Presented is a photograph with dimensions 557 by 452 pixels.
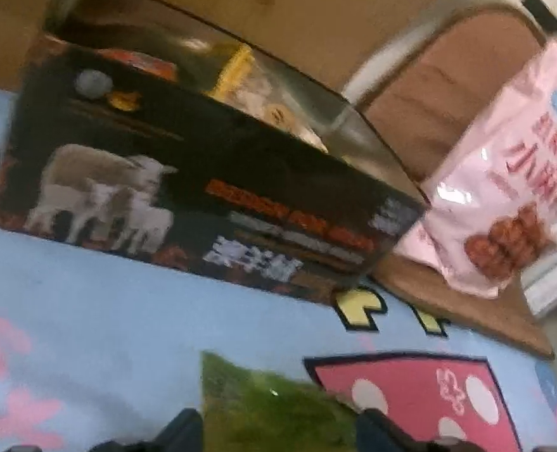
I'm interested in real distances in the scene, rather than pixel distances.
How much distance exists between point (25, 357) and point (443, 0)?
349 millimetres

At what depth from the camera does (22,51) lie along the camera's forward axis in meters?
0.249

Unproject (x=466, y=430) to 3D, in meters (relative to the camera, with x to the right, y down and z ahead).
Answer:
(0.120, 0.126, 0.262)

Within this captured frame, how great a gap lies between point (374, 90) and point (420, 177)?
10.2 cm

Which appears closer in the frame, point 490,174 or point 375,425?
point 375,425

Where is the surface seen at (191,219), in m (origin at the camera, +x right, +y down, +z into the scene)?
(-0.037, -0.003, 0.197)

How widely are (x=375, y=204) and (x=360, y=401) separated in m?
0.099

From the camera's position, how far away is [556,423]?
1.208 ft

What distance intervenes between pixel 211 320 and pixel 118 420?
71mm

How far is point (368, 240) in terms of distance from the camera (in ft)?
0.784

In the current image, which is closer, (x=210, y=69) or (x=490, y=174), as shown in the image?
(x=210, y=69)

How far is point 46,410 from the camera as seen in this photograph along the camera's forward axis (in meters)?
0.130

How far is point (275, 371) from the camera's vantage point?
20.5cm

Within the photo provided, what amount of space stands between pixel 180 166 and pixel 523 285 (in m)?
0.611

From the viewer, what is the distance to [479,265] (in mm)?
390

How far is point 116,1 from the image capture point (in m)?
0.230

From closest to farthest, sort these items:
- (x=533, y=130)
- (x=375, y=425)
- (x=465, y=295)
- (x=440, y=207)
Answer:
(x=375, y=425) < (x=533, y=130) < (x=440, y=207) < (x=465, y=295)

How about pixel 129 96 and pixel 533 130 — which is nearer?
pixel 129 96

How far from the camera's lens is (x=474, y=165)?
34.4cm

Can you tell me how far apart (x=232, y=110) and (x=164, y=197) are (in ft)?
0.146

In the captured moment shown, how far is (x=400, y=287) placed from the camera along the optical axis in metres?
0.324

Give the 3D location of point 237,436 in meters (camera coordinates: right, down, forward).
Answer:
(-0.014, 0.069, 0.145)

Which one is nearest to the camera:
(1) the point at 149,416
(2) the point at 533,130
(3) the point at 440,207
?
(1) the point at 149,416
